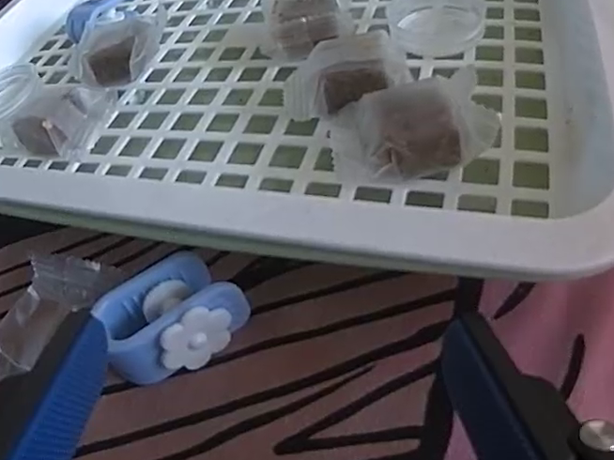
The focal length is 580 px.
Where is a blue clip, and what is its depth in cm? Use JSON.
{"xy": [164, 345], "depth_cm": 14.2}
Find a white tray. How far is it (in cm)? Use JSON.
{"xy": [200, 158], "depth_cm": 20.1}
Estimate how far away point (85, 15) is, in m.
0.272
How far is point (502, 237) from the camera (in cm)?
11.9
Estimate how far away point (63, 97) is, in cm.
22.5
